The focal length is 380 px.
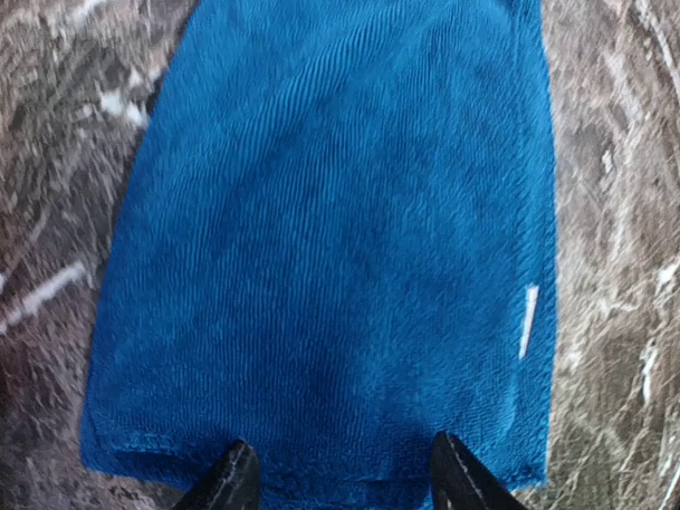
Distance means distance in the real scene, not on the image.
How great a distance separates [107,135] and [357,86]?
8.7cm

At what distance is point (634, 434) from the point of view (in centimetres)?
13.1

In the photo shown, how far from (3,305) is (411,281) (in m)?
0.144

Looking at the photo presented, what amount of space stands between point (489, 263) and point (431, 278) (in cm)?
2.0

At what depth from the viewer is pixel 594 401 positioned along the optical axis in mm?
128

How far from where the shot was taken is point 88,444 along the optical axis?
0.330 ft

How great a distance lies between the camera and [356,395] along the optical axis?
0.354 ft

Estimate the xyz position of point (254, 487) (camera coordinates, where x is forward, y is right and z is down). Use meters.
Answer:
(0.081, -0.021, 0.057)

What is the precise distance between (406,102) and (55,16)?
6.01 inches

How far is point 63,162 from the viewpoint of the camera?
0.108m

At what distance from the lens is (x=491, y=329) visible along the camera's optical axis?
113 mm

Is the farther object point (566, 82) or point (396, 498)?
point (566, 82)

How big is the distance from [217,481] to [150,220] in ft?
0.252

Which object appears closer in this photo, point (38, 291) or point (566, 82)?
point (38, 291)

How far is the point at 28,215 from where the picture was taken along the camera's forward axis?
0.104m

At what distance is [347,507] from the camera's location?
10.5cm

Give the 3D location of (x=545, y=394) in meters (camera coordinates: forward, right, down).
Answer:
(0.114, 0.071, 0.048)

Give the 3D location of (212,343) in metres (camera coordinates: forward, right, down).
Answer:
(0.105, -0.037, 0.026)

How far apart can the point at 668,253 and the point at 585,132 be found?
0.076 metres

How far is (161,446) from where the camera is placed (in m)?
0.101
